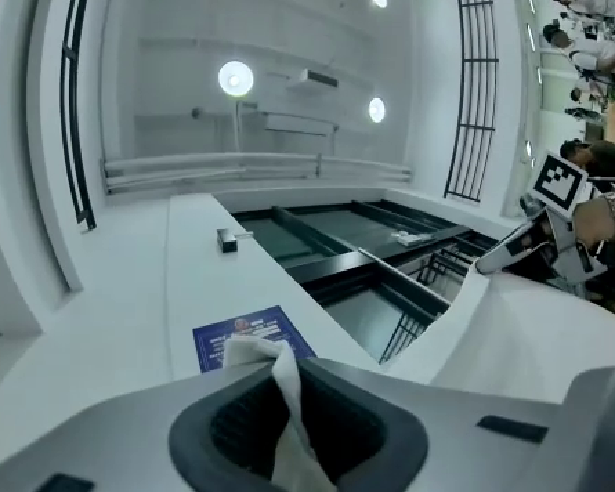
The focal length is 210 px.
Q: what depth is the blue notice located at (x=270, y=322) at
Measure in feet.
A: The depth is 2.1 ft.
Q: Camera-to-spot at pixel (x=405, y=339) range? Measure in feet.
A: Somewhere near 3.8 ft.
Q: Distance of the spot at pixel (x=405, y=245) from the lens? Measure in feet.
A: 6.8 ft from the camera.
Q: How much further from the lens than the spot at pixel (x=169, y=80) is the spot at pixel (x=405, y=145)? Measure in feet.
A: It's 8.3 ft deeper.
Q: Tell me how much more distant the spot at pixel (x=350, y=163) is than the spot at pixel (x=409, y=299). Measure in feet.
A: Close to 8.7 ft.
